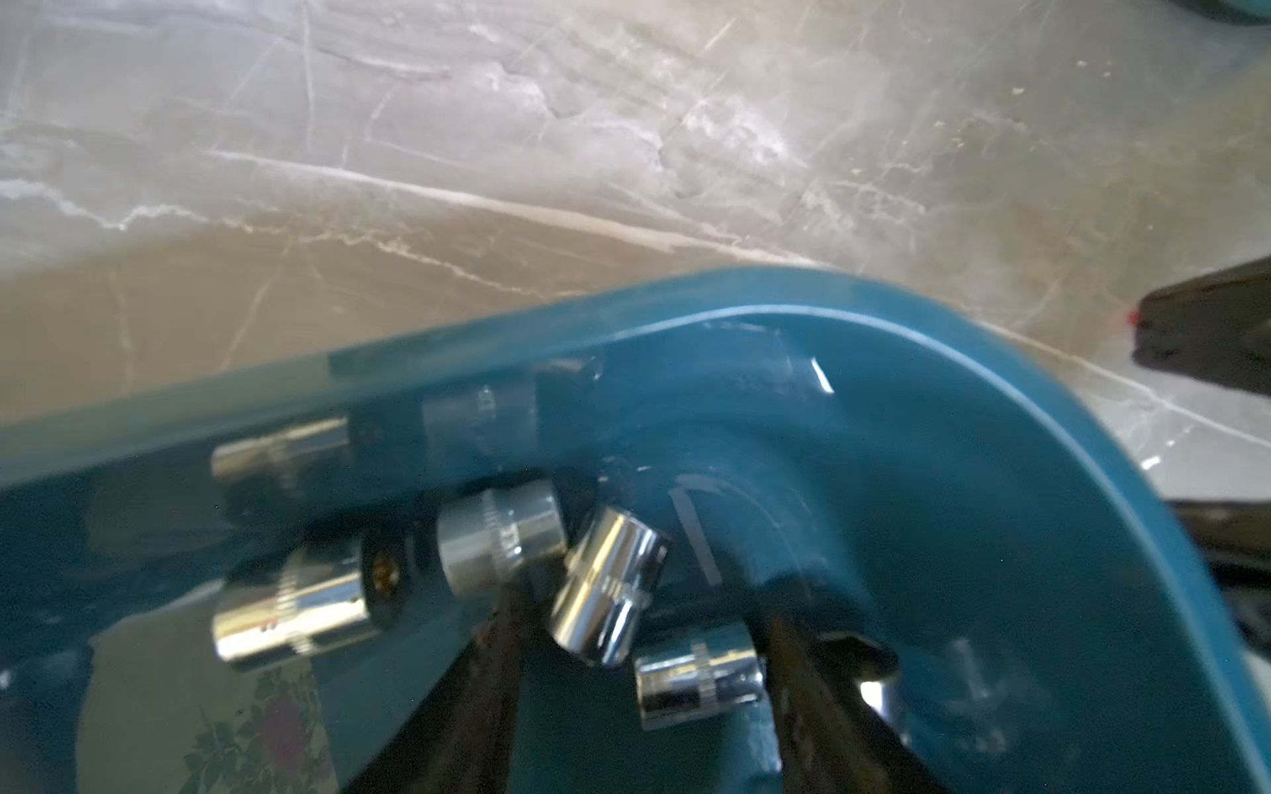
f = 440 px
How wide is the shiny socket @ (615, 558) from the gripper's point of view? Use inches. 0.7in.
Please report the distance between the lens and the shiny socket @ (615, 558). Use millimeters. 87mm.
